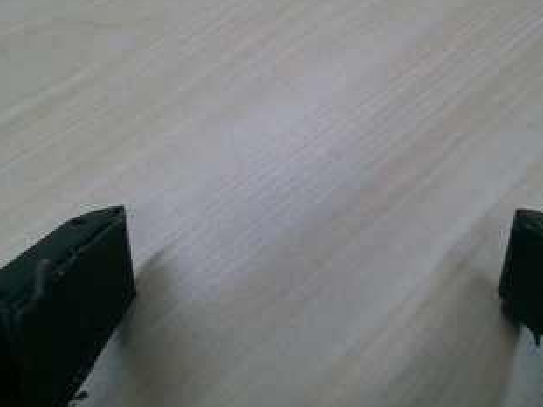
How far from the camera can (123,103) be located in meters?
0.132

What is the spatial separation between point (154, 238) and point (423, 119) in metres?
0.094

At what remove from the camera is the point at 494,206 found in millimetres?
112

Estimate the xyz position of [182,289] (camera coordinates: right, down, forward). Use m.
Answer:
(-0.025, 0.024, 0.106)

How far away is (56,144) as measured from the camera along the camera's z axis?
0.413ft

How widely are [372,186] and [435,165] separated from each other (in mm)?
22

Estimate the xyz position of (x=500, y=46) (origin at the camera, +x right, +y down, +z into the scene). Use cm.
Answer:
(8.5, -5.8, 13.7)

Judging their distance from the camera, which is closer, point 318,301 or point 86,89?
point 318,301

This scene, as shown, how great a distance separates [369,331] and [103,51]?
13.3 cm

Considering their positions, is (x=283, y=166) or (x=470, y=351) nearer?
(x=470, y=351)

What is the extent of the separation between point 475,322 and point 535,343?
0.053 ft

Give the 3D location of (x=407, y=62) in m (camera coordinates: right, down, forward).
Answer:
(0.049, -0.051, 0.135)

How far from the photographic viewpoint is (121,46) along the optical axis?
143mm

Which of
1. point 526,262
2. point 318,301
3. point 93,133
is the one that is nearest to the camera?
point 526,262

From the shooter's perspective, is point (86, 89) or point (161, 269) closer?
point (161, 269)

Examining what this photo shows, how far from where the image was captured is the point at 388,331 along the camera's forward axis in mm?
100

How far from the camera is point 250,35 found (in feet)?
0.468

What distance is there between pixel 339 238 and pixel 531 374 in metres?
0.058

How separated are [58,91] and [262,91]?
7.2 cm

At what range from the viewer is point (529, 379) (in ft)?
0.306

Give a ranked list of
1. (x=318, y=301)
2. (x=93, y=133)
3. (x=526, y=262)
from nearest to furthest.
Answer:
(x=526, y=262) → (x=318, y=301) → (x=93, y=133)

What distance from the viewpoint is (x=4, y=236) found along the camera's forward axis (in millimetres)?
114

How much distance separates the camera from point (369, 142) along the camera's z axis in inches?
4.82
